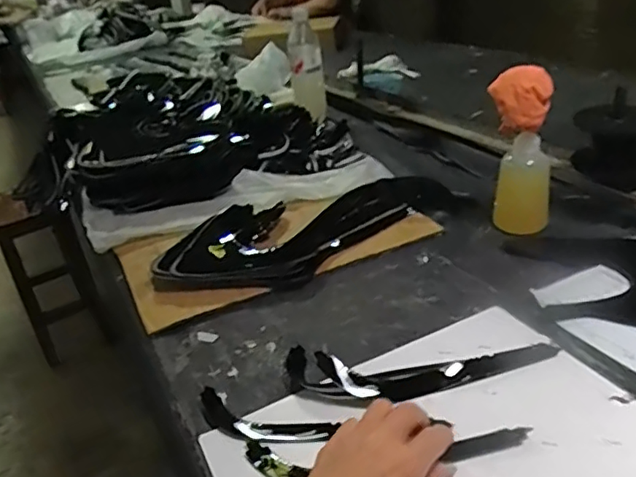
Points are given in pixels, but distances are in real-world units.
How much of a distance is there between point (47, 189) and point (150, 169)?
0.542 m

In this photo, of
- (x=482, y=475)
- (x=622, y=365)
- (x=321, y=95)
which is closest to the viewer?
(x=482, y=475)

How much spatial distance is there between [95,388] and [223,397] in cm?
133.8

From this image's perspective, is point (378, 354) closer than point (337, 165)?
Yes

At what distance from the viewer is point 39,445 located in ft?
5.380

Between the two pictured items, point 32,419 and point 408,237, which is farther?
point 32,419

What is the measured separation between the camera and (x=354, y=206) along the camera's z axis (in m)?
0.809

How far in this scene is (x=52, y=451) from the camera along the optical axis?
160.7 cm

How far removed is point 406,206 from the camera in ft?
2.635

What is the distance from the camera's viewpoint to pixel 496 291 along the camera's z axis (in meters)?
0.628

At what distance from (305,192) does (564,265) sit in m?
0.397

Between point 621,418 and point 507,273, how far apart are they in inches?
8.93

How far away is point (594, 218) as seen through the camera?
2.431 ft

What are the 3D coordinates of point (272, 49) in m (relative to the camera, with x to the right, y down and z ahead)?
(-0.124, -0.513, 1.579)

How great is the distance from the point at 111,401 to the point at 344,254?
1.183 meters

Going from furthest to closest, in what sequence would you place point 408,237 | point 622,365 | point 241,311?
point 408,237 > point 241,311 > point 622,365

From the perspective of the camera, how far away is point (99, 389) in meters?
1.694

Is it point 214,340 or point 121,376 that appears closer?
point 214,340

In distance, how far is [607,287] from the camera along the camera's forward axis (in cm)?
60.9

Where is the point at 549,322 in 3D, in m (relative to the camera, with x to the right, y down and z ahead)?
(0.223, 0.081, 0.560)

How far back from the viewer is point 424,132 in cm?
106.3

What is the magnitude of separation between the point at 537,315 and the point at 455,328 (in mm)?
81

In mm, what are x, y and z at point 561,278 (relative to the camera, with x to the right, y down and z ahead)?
(263, 44, 627)
